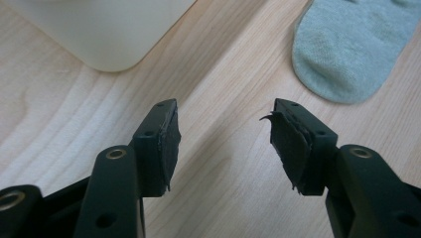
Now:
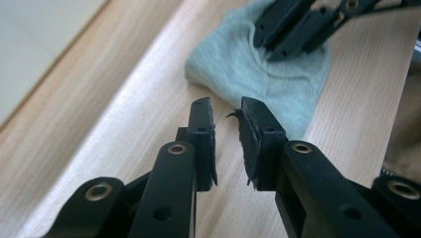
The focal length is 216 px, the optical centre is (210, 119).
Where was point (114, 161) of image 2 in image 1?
[256, 61]
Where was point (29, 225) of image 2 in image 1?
[195, 94]
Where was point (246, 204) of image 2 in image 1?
[354, 113]
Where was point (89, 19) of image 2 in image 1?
out of view
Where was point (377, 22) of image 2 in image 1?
out of view
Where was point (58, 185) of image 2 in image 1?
[214, 70]
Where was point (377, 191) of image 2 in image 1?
on the gripper
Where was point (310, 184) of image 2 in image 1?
on the gripper
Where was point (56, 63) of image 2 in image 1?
out of view
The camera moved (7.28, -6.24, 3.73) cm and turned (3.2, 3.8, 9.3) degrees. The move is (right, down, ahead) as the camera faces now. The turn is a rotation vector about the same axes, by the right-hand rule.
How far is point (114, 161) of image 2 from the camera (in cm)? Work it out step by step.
Match in image 1: (256, 61)
Lens distortion: small
Without the rotation = (256, 61) rotated by (-3.2, -3.8, -9.3) degrees = (232, 69)
Parallax in x = 232 − 114 = 118 px
Pixels from centre = 232 − 210 = 22 px
Depth = (focal length × move right − pixels from centre × move ahead) / parallax = (216 × 7.28 − 22 × 3.73) / 118 = (1572.48 − 82.06) / 118 = 1490.42 / 118 = 12.6 cm
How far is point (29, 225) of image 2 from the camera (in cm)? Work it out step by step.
Match in image 1: (195, 94)
Lens distortion: small
Without the rotation = (195, 94) rotated by (-3.2, -3.8, -9.3) degrees = (178, 110)
Parallax in x = 178 − 29 = 149 px
Pixels from centre = 178 − 210 = -32 px
Depth = (focal length × move right − pixels from centre × move ahead) / parallax = (216 × 7.28 − (-32) × 3.73) / 149 = (1572.48 − (-119.36)) / 149 = 1691.84 / 149 = 11.4 cm
